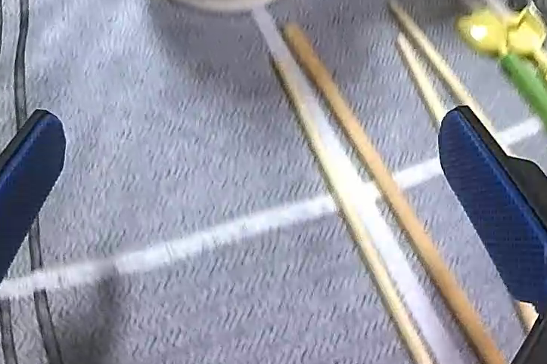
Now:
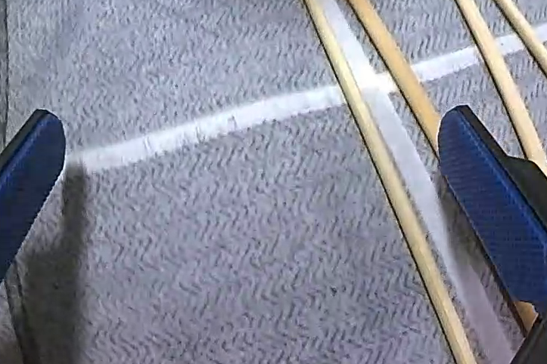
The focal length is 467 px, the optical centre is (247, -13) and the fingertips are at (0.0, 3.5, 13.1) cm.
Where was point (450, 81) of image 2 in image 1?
[426, 186]
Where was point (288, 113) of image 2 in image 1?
[290, 221]
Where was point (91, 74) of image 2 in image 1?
[115, 188]
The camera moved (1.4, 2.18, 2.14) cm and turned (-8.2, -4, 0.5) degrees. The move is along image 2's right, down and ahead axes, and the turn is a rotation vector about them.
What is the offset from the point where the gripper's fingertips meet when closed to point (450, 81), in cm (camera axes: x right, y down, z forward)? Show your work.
Same point in image 1: (426, 186)
Lens distortion: too large to triangulate
Depth ≈ 13.8 cm
Right of the camera ≈ 6.5 cm
Down from the camera ≈ 3.0 cm
Offset = (right, down, depth) - fingertips = (6.5, 3.0, 13.8) - (0.0, 3.5, 13.1) = (6.5, -0.5, 0.7) cm
If I closed now, would that point be between the fingertips? no
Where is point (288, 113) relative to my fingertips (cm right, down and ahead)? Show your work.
Same point in image 1: (290, 221)
Lens distortion: too large to triangulate
Depth ≈ 13.3 cm
Right of the camera = (x - centre x) * depth / focal length = (288 - 247) * 13.3 / 467 = 1.2 cm
Down from the camera = (y - centre y) * depth / focal length = (113 - (-13)) * 13.3 / 467 = 3.6 cm
Offset = (right, down, depth) - fingertips = (1.2, 3.6, 13.3) - (0.0, 3.5, 13.1) = (1.2, 0.1, 0.2) cm
If I closed now, would that point be between the fingertips? yes
